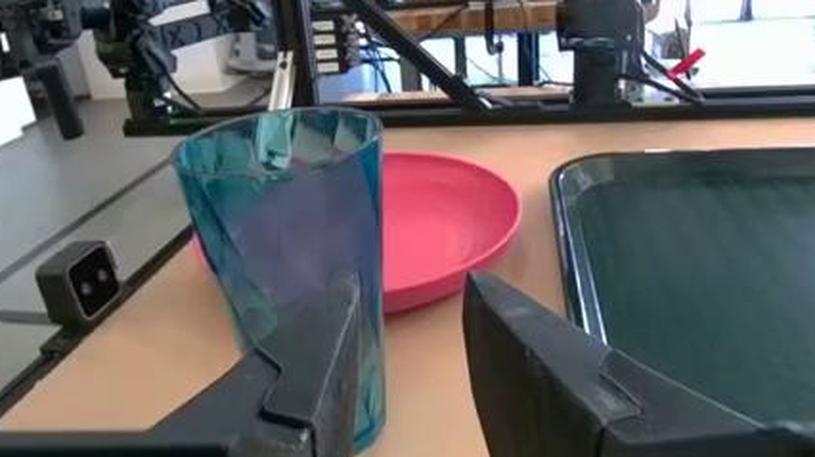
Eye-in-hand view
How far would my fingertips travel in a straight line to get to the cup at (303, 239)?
Distance is 11.1 cm.
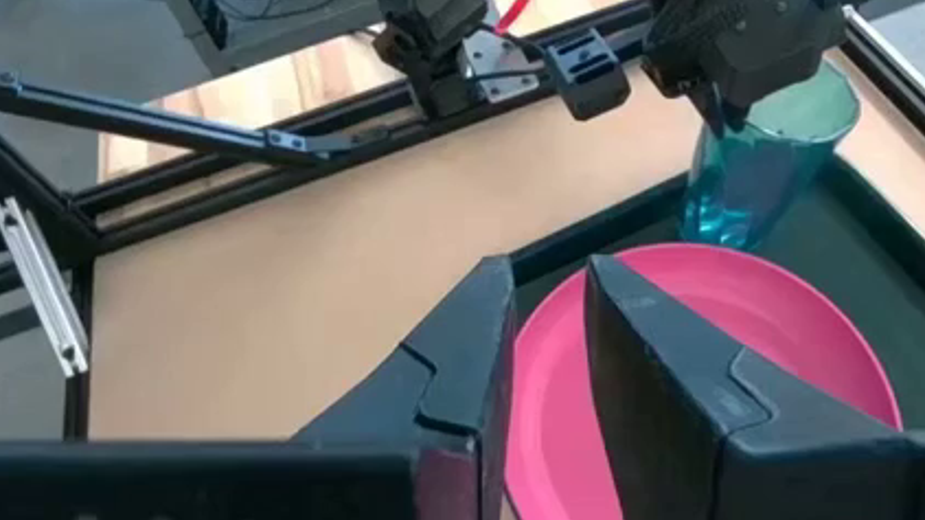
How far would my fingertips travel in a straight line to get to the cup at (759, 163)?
Distance is 37.1 cm.
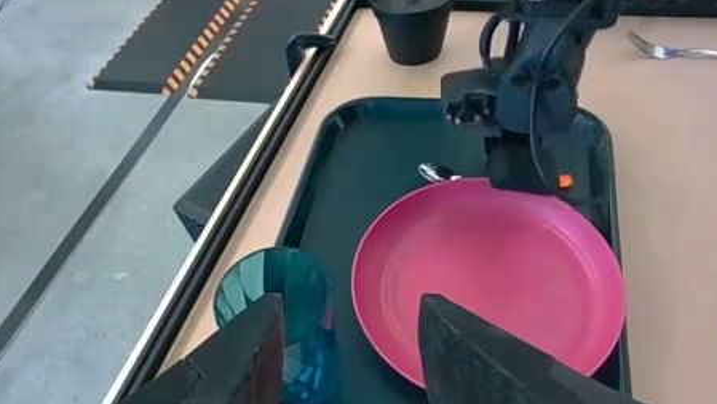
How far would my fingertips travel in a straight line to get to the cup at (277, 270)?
Distance is 32.4 cm.
